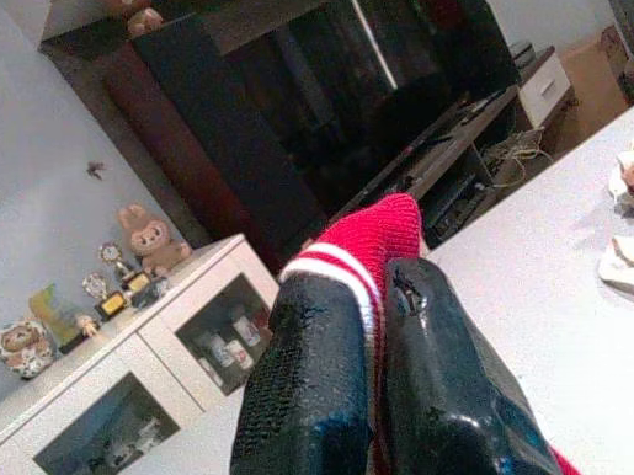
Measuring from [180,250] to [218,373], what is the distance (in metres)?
0.41

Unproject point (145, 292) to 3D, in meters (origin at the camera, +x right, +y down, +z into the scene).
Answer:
(-0.390, 0.126, 1.145)

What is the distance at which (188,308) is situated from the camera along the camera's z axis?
114.2 centimetres

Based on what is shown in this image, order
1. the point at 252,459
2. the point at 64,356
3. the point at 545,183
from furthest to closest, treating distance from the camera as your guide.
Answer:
the point at 64,356 → the point at 545,183 → the point at 252,459

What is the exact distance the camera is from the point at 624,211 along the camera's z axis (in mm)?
703

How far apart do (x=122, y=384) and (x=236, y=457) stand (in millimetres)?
1117

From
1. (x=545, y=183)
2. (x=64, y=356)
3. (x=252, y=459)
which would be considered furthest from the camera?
(x=64, y=356)

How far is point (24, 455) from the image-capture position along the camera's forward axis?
3.172ft

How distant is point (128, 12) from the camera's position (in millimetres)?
1336

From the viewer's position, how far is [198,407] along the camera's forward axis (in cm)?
113.2

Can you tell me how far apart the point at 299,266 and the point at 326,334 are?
0.053ft

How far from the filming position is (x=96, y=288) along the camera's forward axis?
136.0 cm

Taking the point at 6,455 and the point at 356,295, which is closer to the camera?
the point at 356,295

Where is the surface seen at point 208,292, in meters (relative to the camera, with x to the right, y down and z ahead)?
(-0.251, 0.128, 1.170)

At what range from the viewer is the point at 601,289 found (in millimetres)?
596

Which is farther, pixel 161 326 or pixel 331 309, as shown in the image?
pixel 161 326

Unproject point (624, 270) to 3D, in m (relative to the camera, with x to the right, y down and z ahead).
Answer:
(0.371, 0.039, 0.592)

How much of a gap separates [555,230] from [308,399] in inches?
31.09

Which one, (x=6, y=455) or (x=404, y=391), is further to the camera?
(x=6, y=455)

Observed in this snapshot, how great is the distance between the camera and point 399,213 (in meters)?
0.10

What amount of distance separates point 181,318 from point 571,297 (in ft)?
2.68

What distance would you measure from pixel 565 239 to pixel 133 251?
3.633 feet

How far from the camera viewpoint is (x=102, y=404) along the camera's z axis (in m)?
1.04
